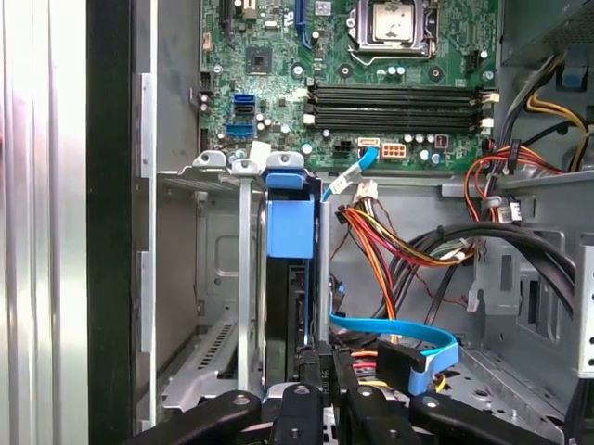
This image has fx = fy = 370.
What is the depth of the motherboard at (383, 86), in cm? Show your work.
Real span ≈ 24.8 cm
Endpoints: (199, 86), (494, 86)
Apparent span = 494 - 199 = 295 px
Depth = focal length × real span / apparent span = 370 × 24.8 / 295 = 31.1 cm
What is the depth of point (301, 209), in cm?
17.1
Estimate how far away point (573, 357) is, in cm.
17.3
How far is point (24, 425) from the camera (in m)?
0.338
